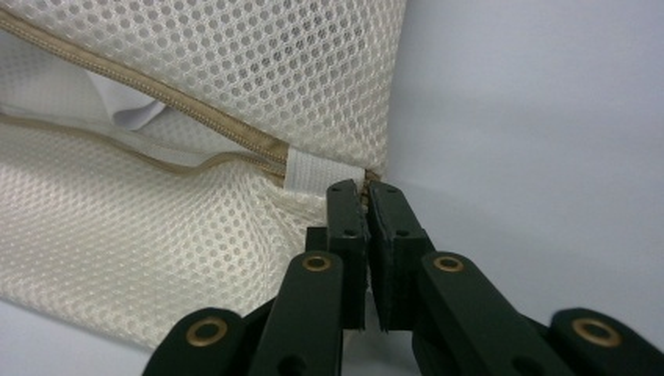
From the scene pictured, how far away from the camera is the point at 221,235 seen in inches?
4.28

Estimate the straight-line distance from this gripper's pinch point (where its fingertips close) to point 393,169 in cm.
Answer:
4.3

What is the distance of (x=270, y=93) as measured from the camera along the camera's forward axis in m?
0.114

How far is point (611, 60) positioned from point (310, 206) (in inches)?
5.39

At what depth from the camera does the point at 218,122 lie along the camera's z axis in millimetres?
117

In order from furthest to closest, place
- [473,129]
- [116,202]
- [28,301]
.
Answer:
1. [473,129]
2. [116,202]
3. [28,301]

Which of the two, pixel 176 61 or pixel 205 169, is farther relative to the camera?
pixel 205 169

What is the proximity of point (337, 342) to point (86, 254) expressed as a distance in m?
0.099

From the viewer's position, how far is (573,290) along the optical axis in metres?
0.119

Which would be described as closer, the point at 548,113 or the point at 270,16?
the point at 270,16

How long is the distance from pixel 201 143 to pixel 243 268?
0.213 ft

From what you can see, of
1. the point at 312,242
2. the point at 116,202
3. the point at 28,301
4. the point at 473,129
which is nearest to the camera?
the point at 312,242

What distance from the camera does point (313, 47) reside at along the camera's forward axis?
0.348 ft

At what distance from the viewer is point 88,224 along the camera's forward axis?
119mm

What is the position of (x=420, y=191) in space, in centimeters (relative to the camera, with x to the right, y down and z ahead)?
(3.7, 0.2, 14.3)

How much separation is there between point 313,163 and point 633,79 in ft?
0.431

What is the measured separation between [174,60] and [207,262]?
0.064 m

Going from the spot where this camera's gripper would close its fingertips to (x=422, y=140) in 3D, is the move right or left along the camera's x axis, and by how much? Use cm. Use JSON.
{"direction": "right", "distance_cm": 3.1}

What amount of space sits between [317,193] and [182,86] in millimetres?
55

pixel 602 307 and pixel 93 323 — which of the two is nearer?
pixel 93 323

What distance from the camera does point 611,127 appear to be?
129mm

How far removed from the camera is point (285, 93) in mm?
116

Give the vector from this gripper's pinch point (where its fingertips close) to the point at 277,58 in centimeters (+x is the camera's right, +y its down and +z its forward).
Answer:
(-2.7, -4.9, 0.0)

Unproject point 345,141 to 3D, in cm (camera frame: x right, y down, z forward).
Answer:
(0.4, -1.4, 10.6)

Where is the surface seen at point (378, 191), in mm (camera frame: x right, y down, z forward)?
(13, 1, 95)

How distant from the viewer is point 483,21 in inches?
6.22

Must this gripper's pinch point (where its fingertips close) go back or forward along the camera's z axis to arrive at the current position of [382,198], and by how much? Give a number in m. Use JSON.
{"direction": "back", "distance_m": 0.021}
